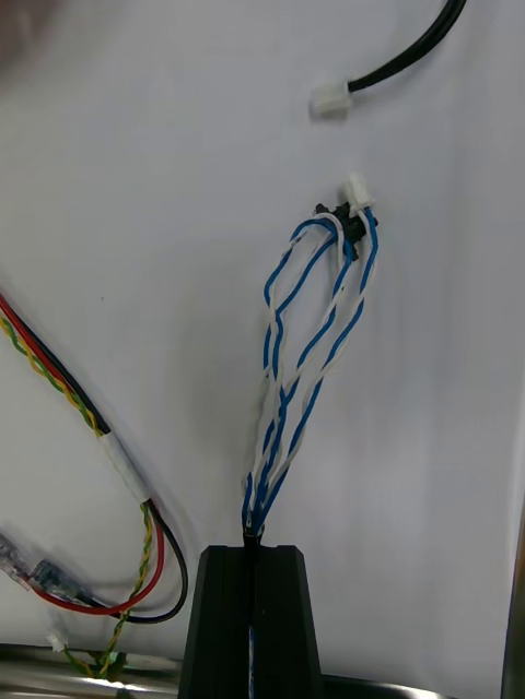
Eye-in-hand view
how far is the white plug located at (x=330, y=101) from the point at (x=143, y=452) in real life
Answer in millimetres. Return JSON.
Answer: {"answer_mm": 106}
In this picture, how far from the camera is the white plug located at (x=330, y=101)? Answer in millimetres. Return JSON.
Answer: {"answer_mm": 96}
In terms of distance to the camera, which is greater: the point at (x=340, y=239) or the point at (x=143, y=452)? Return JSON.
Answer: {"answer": "point at (x=143, y=452)"}
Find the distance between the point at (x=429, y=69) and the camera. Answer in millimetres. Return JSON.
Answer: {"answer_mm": 92}
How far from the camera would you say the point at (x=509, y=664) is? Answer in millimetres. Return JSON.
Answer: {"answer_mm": 132}
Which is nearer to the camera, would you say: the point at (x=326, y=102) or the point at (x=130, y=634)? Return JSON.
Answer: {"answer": "point at (x=326, y=102)"}
